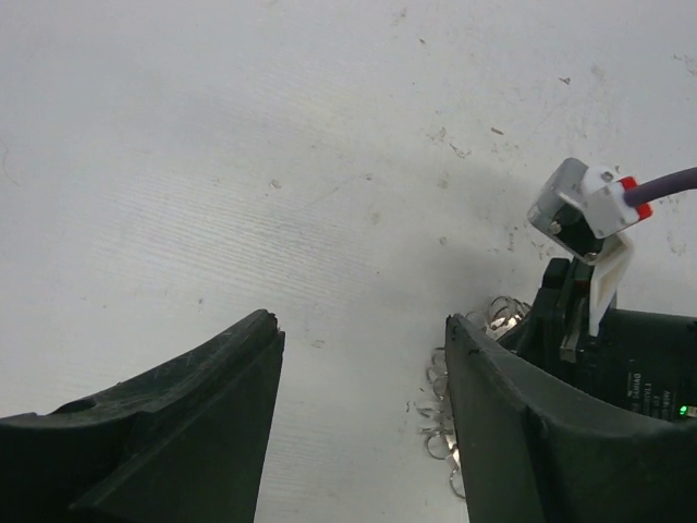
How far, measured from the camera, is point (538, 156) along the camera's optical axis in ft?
1.32

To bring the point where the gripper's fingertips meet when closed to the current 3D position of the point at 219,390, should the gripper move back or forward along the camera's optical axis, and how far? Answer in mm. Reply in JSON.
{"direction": "back", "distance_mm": 54}

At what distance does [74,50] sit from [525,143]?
35.1 cm

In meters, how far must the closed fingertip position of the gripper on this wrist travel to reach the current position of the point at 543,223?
0.11

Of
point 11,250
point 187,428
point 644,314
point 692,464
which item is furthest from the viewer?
point 11,250

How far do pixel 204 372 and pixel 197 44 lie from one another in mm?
325

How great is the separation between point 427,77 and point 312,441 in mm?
300

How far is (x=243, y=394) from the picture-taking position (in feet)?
0.36

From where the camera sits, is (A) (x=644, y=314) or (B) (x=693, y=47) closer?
(A) (x=644, y=314)

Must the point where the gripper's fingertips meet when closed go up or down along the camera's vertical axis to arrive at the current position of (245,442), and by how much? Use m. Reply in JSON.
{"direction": "down", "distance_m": 0.024}

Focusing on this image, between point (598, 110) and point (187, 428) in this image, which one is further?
point (598, 110)

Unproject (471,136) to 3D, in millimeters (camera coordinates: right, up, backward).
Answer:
(103, 105, -391)

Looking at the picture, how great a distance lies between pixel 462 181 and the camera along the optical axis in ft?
1.26

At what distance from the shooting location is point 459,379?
11.9 centimetres

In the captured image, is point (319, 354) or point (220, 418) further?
point (319, 354)

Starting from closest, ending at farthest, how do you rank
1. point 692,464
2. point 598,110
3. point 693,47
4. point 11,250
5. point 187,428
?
point 692,464 < point 187,428 < point 11,250 < point 598,110 < point 693,47

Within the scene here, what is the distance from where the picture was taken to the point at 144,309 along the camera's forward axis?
322 millimetres

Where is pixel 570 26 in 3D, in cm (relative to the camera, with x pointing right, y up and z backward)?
(20.8, 22.0, -42.8)

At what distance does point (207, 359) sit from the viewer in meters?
0.10

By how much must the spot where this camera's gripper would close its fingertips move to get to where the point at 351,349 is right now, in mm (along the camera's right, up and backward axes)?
(-1, -46, -200)

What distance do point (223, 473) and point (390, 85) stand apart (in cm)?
34.4

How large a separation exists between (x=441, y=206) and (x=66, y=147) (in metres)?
0.27

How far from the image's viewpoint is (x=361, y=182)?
14.39 inches

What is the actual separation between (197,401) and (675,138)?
519 mm

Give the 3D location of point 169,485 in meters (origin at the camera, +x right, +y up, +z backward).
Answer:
(-0.028, -0.035, -0.074)

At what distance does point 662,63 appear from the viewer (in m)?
0.45

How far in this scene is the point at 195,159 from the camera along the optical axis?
1.119 ft
